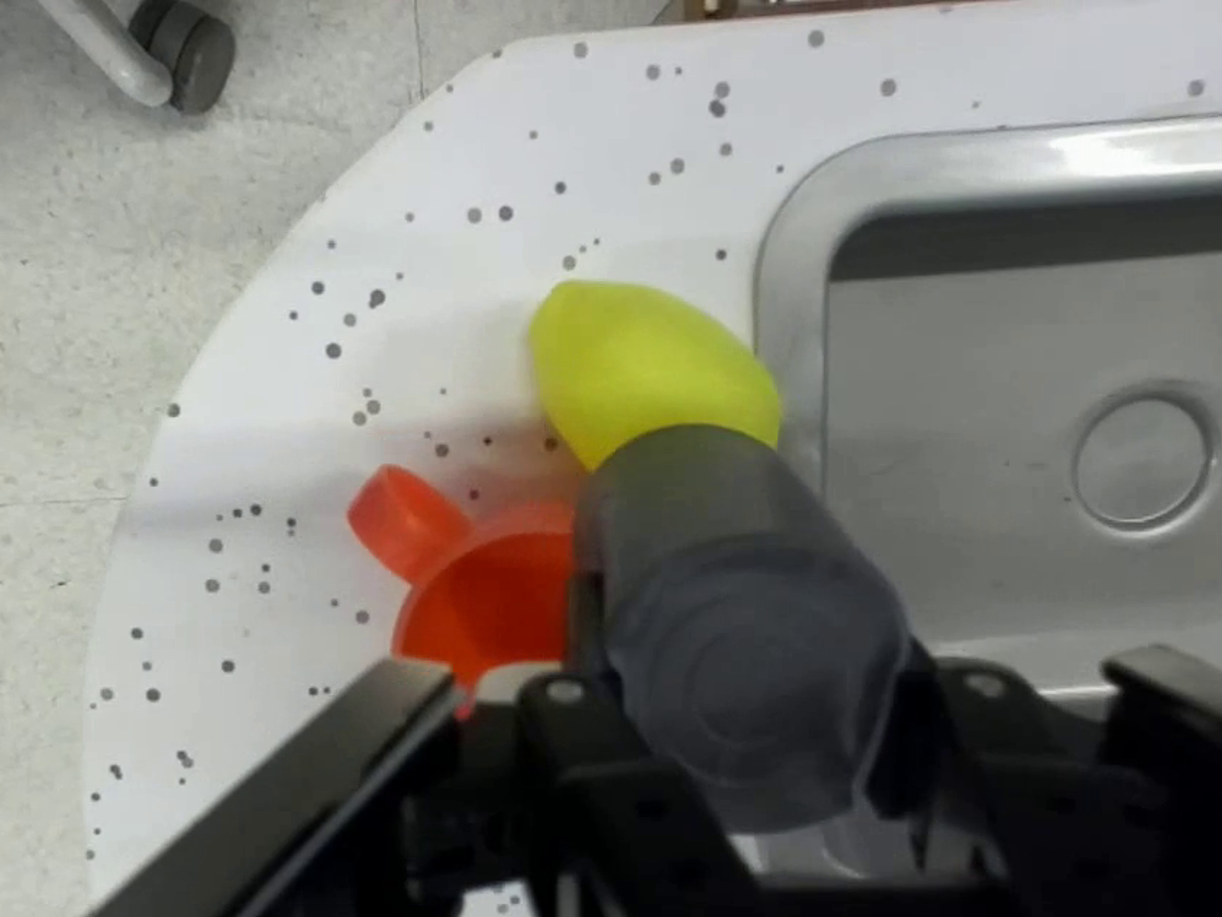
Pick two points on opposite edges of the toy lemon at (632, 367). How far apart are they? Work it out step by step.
Real size ≈ 4.1 cm
Edges: (538, 381), (749, 351)
Size in the image = sqrt((749 - 538)^2 + (381 - 351)^2) = 213 px
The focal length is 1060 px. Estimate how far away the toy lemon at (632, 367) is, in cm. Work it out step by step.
Distance from the camera = focal length * real size / size in the image = 1060 * 4.1 / 213 = 20.4 cm
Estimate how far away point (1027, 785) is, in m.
0.10
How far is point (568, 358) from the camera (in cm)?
20.0
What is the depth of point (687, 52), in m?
0.21
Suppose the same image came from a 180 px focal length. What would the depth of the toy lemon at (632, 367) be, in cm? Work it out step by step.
Distance from the camera = focal length * real size / size in the image = 180 * 4.1 / 213 = 3.5 cm
